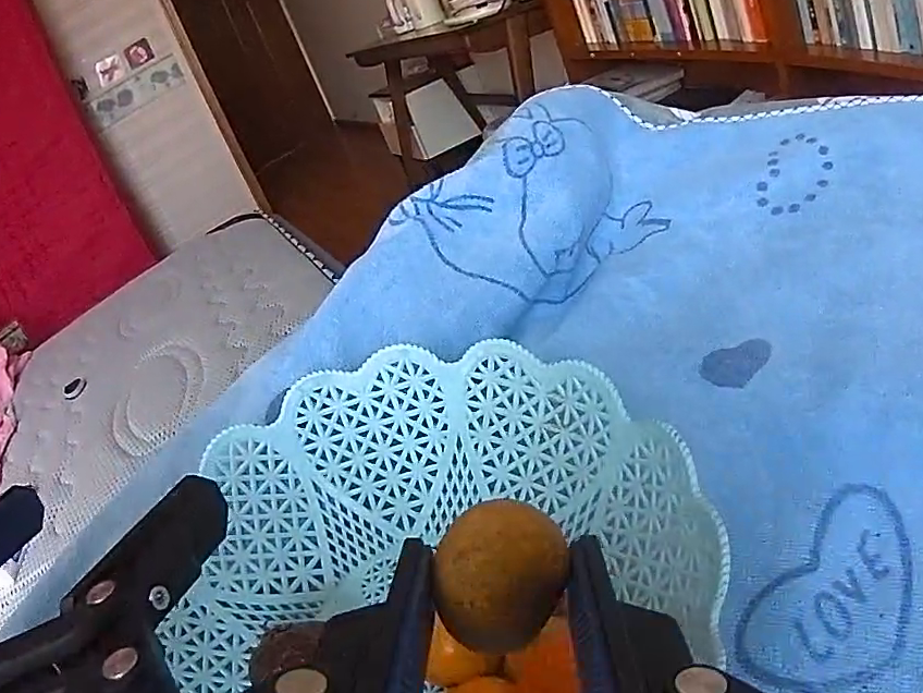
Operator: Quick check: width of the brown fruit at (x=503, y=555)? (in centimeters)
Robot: Around 2.3 centimeters.
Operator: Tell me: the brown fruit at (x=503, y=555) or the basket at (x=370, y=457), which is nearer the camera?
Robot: The brown fruit.
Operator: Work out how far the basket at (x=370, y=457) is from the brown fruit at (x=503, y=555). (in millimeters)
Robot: Around 172 millimeters.
